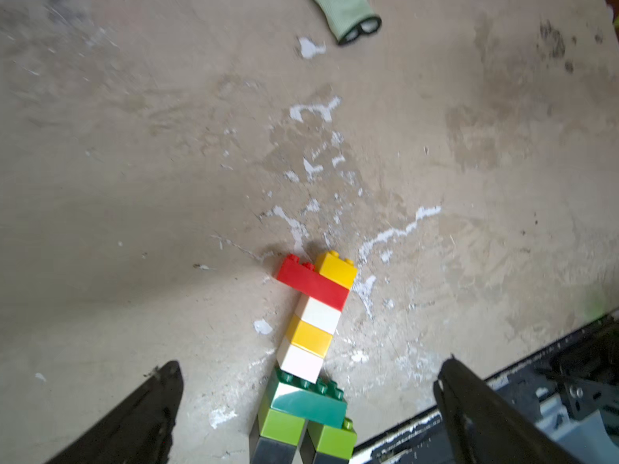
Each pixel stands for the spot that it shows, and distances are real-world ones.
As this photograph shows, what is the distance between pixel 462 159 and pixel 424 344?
20.8cm

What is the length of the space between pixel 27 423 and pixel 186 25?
0.332 m

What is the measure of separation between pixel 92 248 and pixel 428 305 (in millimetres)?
319

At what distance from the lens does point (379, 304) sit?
0.900 feet

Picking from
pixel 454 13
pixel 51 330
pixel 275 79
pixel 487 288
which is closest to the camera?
pixel 51 330

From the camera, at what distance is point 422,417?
27.4 centimetres

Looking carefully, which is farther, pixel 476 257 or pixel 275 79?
pixel 476 257

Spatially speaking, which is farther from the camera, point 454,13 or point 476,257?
point 454,13

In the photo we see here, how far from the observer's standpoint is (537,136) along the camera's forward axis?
0.353m

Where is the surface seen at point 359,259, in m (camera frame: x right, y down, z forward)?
(0.053, 0.026, 0.274)

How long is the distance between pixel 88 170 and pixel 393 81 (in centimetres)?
31.6

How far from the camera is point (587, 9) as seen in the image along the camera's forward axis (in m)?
0.412

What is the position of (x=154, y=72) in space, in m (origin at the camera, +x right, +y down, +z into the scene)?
(-0.142, -0.137, 0.244)

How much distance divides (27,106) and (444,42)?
0.438 metres

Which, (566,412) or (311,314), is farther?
(566,412)

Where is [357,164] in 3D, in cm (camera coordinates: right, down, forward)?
(5.2, -6.8, 28.4)

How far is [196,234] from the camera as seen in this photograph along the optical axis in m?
0.239

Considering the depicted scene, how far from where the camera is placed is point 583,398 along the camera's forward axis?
0.311 meters

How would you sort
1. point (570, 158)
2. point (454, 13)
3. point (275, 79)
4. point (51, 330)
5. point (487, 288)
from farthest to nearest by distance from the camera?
point (570, 158)
point (454, 13)
point (487, 288)
point (275, 79)
point (51, 330)

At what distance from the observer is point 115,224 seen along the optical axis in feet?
0.738

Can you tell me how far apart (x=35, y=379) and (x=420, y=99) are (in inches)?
17.10

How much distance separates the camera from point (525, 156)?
0.345 meters

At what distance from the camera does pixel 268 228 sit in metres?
0.255
